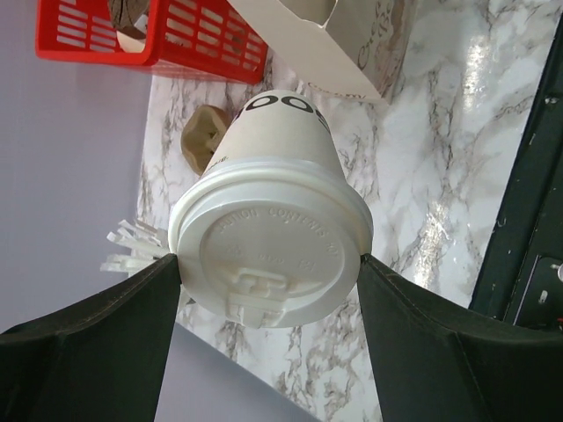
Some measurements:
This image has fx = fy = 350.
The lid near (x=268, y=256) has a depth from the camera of 14.0cm.
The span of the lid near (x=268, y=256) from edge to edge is 8.1cm.
